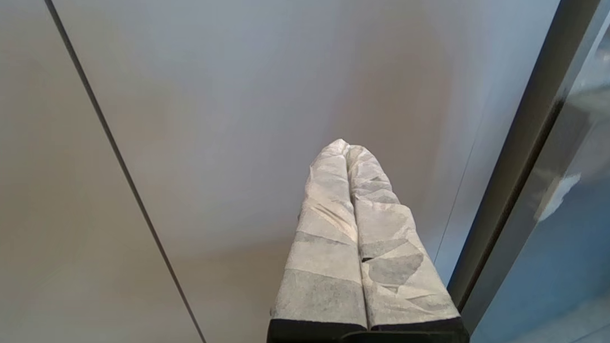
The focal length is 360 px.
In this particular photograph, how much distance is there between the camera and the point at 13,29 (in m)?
0.270

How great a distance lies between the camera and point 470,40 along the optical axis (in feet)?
1.326

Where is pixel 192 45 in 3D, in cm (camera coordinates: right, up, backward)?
(-9.6, 10.8, -31.4)

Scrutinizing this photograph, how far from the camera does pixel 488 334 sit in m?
0.893

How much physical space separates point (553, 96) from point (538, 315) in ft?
2.362

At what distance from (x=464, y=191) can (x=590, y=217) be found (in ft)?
0.810

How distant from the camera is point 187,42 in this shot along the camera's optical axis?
1.024ft

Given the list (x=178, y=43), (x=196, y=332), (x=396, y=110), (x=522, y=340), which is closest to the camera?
(x=178, y=43)

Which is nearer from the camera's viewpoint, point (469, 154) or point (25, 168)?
point (25, 168)

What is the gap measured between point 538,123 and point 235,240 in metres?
0.482

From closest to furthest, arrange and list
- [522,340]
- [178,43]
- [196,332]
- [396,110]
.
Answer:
[178,43], [396,110], [196,332], [522,340]

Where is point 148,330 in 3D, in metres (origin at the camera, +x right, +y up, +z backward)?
(-0.240, -0.245, -0.558)

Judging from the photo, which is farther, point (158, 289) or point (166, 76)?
point (158, 289)

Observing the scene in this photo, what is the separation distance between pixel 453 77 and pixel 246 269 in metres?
0.385

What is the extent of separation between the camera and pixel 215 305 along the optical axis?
574 millimetres

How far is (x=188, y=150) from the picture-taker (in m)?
0.383

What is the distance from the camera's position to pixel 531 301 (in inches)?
33.29

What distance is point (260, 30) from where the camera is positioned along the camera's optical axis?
1.062ft

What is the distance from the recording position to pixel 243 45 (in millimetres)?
328

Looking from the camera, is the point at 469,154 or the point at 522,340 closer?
the point at 469,154

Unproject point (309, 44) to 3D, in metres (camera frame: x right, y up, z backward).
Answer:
(0.005, 0.120, -0.346)

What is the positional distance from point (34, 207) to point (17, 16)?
0.191m

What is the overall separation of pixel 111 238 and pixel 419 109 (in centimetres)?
39.8
